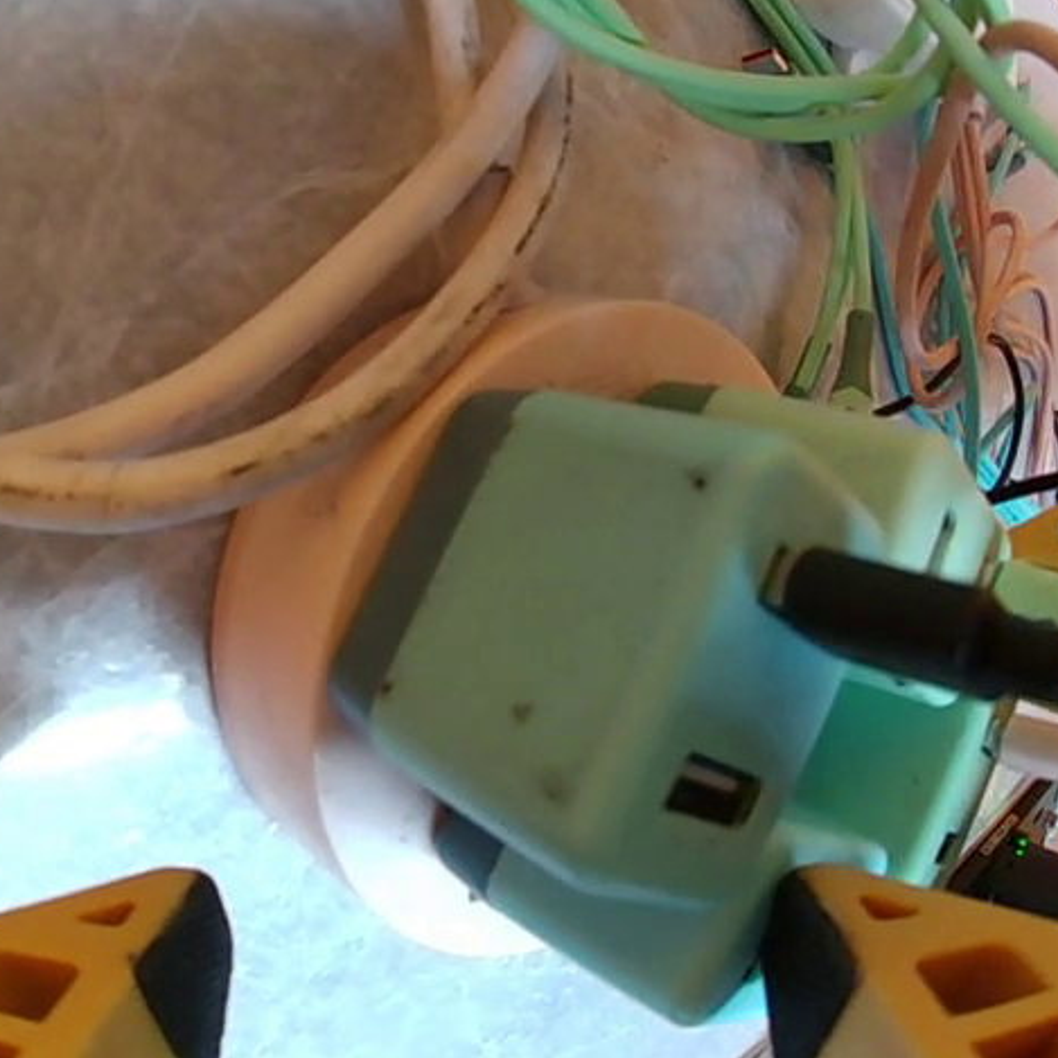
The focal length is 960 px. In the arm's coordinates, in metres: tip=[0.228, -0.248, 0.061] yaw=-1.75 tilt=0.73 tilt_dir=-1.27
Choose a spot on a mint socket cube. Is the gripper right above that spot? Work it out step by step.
Mint socket cube: at (632, 657)
Going straight down, the gripper lands at: (389, 814)
Gap right in the picture ≈ 0.002 m
Gap up in the picture ≈ 0.032 m
Picture right, in the arm's axes = (cos(yaw), sin(yaw)) = (cos(-1.75), sin(-1.75)) = (-0.178, -0.984)
Picture up, in the arm's axes = (-sin(yaw), cos(yaw)) = (0.984, -0.178)
Move = gap right × picture right + gap up × picture up = 0.002 × (-0.178, -0.984) + 0.032 × (0.984, -0.178) = (0.031, -0.008) m
Goal = tip + move = (0.228, -0.248) + (0.031, -0.008) = (0.259, -0.256) m
Length of the move = √(0.031² + (-0.008)²) = 0.032 m
Lined up (within 0.02 m)? 0.032 ≥ 0.02, so no
